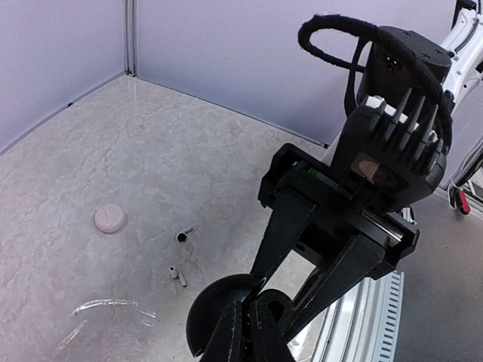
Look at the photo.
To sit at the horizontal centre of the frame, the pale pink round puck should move right.
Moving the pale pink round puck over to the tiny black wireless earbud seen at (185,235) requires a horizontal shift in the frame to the right.
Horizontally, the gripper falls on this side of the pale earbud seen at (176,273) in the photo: right
